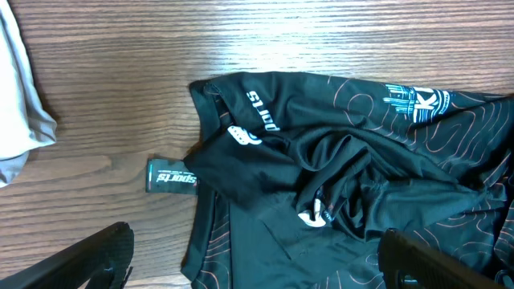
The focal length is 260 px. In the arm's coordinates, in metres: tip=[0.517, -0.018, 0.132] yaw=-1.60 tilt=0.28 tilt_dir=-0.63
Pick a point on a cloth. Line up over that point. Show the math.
Cloth: pixel (27, 124)
Going straight down, the gripper lands at: (232, 153)
Gap right in the image ≈ -0.135 m
Gap up in the image ≈ 0.029 m
Image right, in the arm's axes = (cos(yaw), sin(yaw)) = (cos(-1.60), sin(-1.60)) = (-0.029, -1.000)
Image up, in the arm's axes = (-sin(yaw), cos(yaw)) = (1.000, -0.029)
Move = gap right × image right + gap up × image up = -0.135 × (-0.029, -1.000) + 0.029 × (1.000, -0.029) = (0.033, 0.134) m
Target = tip + move = (0.517, -0.018) + (0.033, 0.134) = (0.550, 0.116) m
Distance to move = √(0.033² + 0.134²) = 0.138 m
Lined up to begin with (within 0.02 m)? 0.138 ≥ 0.02, so no
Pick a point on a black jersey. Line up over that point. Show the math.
Black jersey: pixel (338, 159)
Going straight down, the gripper lands at: (232, 153)
Gap right in the image ≈ 0.089 m
Gap up in the image ≈ -0.006 m
Image right, in the arm's axes = (cos(yaw), sin(yaw)) = (cos(-1.60), sin(-1.60)) = (-0.029, -1.000)
Image up, in the arm's axes = (-sin(yaw), cos(yaw)) = (1.000, -0.029)
Move = gap right × image right + gap up × image up = 0.089 × (-0.029, -1.000) + (-0.006) × (1.000, -0.029) = (-0.009, -0.089) m
Target = tip + move = (0.517, -0.018) + (-0.009, -0.089) = (0.508, -0.107) m
Distance to move = √((-0.009)² + (-0.089)²) = 0.089 m
Lined up to begin with (within 0.02 m)? 0.089 ≥ 0.02, so no
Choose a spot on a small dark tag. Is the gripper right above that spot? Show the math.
Small dark tag: pixel (170, 179)
Going straight down, the gripper lands at: (232, 153)
Gap right in the image ≈ -0.052 m
Gap up in the image ≈ -0.026 m
Image right, in the arm's axes = (cos(yaw), sin(yaw)) = (cos(-1.60), sin(-1.60)) = (-0.029, -1.000)
Image up, in the arm's axes = (-sin(yaw), cos(yaw)) = (1.000, -0.029)
Move = gap right × image right + gap up × image up = -0.052 × (-0.029, -1.000) + (-0.026) × (1.000, -0.029) = (-0.024, 0.053) m
Target = tip + move = (0.517, -0.018) + (-0.024, 0.053) = (0.493, 0.035) m
Distance to move = √((-0.024)² + 0.053²) = 0.058 m
Lined up (within 0.02 m)? 0.058 ≥ 0.02, so no
